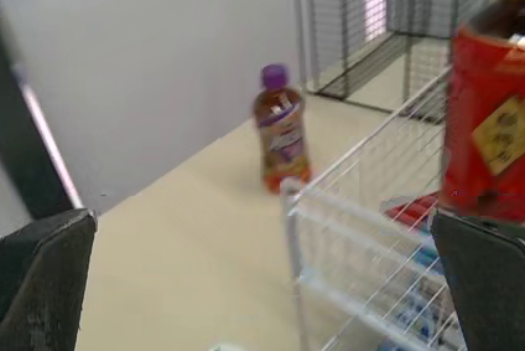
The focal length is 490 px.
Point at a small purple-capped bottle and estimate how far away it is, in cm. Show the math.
Position in the image: (281, 127)
Edge pixels: (258, 130), (304, 125)
Apparent span = sqrt((304 - 258)^2 + (130 - 125)^2) = 46 px
Actual span ≈ 5.1 cm
Depth = focal length * actual span / apparent span = 490 * 5.1 / 46 = 54.3 cm
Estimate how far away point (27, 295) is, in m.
0.068
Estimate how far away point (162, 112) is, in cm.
85.5
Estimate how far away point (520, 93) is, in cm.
22.9
